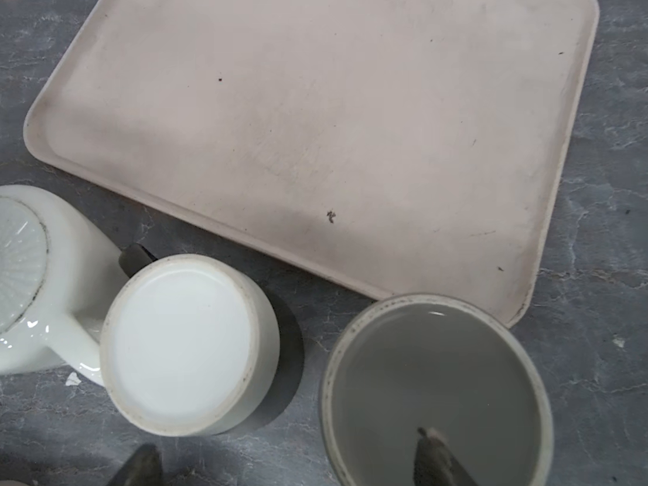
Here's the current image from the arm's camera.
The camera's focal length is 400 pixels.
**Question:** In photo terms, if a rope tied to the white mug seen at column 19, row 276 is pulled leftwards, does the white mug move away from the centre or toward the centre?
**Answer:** away from the centre

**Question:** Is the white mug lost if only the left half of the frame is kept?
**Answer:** no

